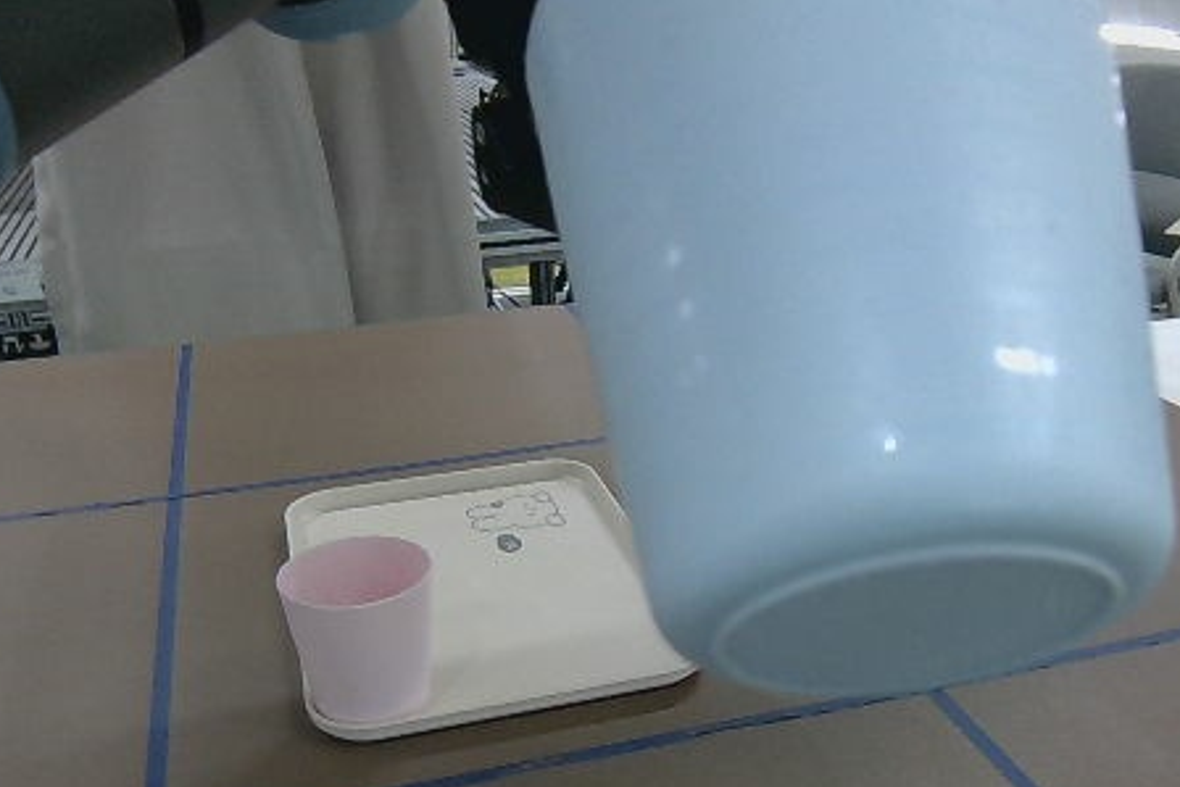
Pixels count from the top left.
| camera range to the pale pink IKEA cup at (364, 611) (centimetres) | 58.5 |
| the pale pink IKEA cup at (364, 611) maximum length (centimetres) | 9.7 |
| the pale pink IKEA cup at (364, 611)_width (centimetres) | 6.8 |
